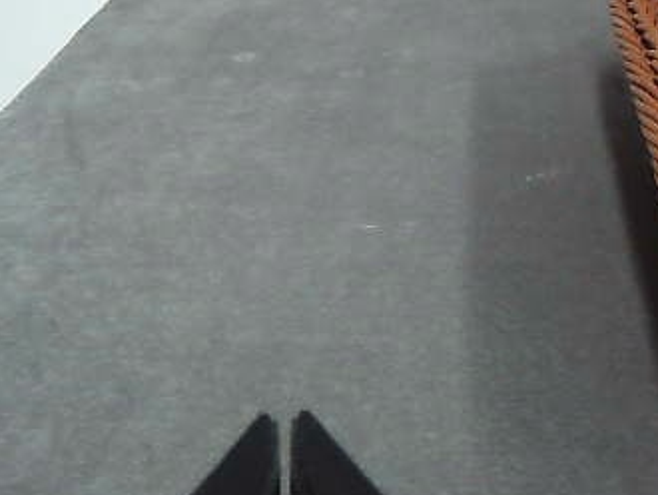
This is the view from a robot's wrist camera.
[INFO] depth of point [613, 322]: 31.6 cm.
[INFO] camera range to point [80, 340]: 33.8 cm.
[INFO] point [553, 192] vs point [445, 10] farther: Point [445, 10].
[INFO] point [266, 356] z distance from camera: 32.0 cm.
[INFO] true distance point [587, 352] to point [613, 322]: 1.8 cm.
